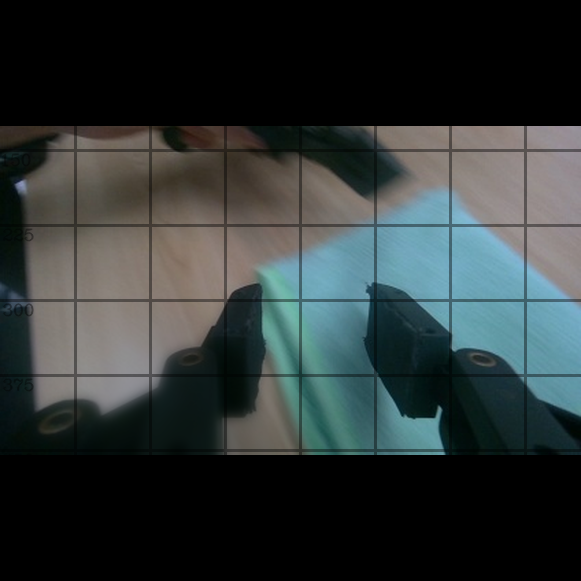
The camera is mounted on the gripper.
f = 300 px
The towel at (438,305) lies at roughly 15cm from the camera.
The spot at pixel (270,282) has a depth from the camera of 17cm.
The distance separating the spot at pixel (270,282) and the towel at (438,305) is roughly 9cm.
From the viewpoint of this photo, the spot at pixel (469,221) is 18cm away.
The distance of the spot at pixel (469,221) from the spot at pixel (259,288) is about 14cm.
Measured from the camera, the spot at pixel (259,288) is 10cm away.
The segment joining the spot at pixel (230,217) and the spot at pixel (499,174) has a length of 18cm.
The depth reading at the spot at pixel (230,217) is 20cm.
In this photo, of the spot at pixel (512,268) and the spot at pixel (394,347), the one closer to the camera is the spot at pixel (394,347).
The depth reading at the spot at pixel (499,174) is 19cm.
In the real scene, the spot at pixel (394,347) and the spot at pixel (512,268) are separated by 12cm, point to point.
